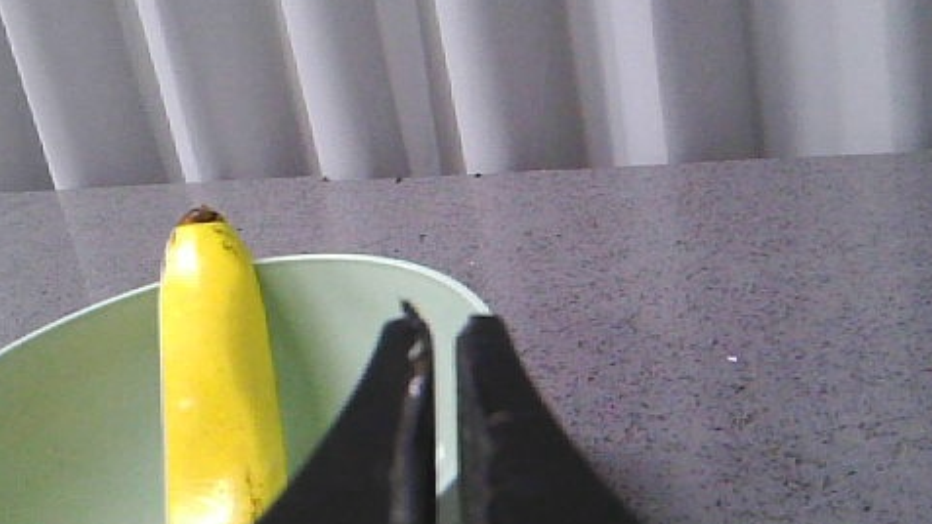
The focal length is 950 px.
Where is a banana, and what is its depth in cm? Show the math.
Location: (221, 411)
Endpoints: (163, 400), (276, 397)
Apparent size = √((276 − 163)² + (400 − 397)²) = 113 px
Actual size ≈ 3.9 cm
Distance = focal length × actual size ÷ apparent size = 950 × 3.9 ÷ 113 = 32.8 cm
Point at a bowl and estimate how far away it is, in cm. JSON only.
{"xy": [14, 497], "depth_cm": 33.0}
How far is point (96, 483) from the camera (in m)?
0.353
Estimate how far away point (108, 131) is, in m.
0.865
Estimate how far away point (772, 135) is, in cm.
67.5
